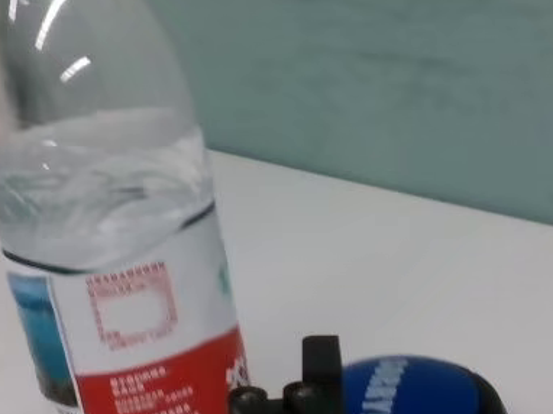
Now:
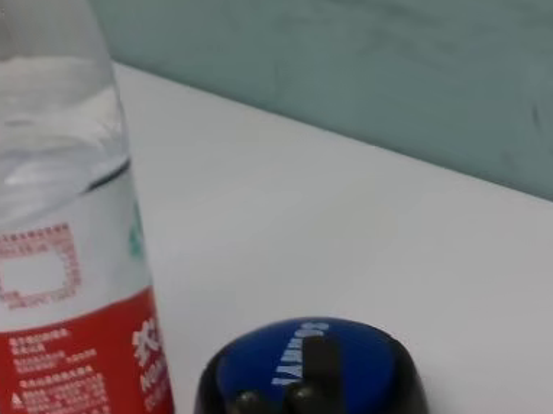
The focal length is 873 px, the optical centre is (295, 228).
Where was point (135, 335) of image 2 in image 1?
[228, 372]
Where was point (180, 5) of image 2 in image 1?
[212, 78]
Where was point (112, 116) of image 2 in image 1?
[198, 160]
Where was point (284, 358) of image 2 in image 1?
[368, 394]
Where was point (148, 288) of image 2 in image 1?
[236, 327]
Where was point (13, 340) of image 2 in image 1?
[114, 381]
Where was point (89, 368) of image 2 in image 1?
[186, 406]
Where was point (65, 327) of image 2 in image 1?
[163, 366]
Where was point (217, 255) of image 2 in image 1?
[275, 310]
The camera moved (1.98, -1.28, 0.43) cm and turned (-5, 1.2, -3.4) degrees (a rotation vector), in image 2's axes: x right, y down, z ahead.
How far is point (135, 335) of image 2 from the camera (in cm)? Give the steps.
In image 1: (228, 372)
Lens distortion: small
With the camera's turn undone = (228, 372) rotated by (5, -1.2, 3.4) degrees = (204, 290)
Parallax in x = 204 − 135 = 69 px
Pixels from centre = 204 − 295 = -91 px
Depth = (focal length × move right − pixels from centre × move ahead) ÷ parallax = (873 × 1.98 − (-91) × 0.43) ÷ 69 = (1728.54 − (-39.13)) ÷ 69 = 1767.67 ÷ 69 = 25.6 cm
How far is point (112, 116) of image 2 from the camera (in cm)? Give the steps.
In image 1: (198, 160)
Lens distortion: small
With the camera's turn undone = (198, 160) rotated by (5, -1.2, 3.4) degrees = (185, 76)
Parallax in x = 185 − 112 = 73 px
Pixels from centre = 185 − 295 = -110 px
Depth = (focal length × move right − pixels from centre × move ahead) ÷ parallax = (873 × 1.98 − (-110) × 0.43) ÷ 73 = (1728.54 − (-47.3)) ÷ 73 = 1775.84 ÷ 73 = 24.3 cm
